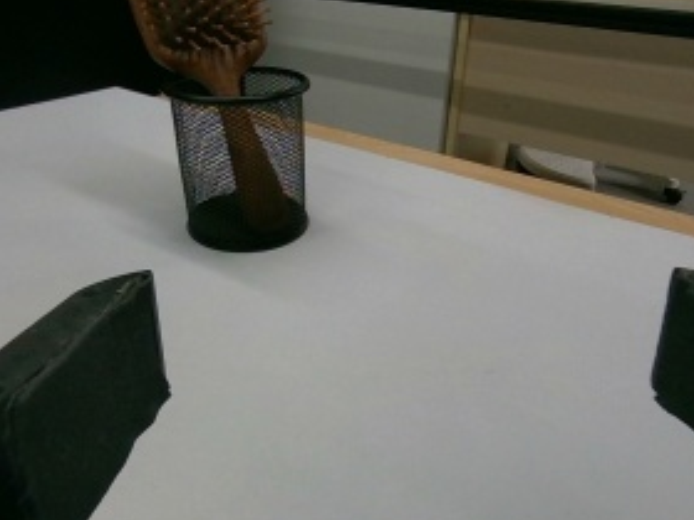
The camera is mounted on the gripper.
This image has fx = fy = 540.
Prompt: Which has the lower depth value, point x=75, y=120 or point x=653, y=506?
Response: Point x=653, y=506 is closer to the camera.

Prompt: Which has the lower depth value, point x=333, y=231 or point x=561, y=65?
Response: Point x=333, y=231 is closer to the camera.

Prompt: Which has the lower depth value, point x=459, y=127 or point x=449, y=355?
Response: Point x=449, y=355 is closer to the camera.

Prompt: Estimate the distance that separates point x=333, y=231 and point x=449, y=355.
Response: Somewhere around 14.2 centimeters.

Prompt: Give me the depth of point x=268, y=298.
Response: Somewhere near 30.4 centimeters.

